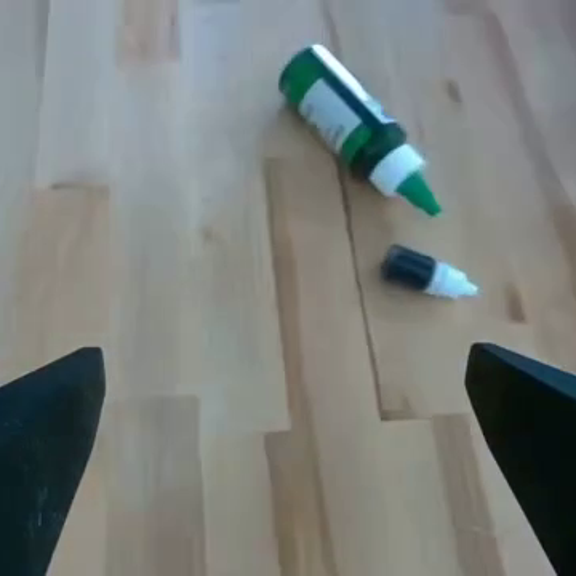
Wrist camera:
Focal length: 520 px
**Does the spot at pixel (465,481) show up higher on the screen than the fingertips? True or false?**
False.

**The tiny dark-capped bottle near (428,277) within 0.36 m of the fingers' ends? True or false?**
True.

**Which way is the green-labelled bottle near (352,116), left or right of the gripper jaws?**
Right.

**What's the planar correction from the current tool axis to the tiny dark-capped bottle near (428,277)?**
Right 0.080 m, down 0.033 m.

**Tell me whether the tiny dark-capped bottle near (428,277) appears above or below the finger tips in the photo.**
Above.

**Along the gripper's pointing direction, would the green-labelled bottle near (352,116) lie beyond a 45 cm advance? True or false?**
False.

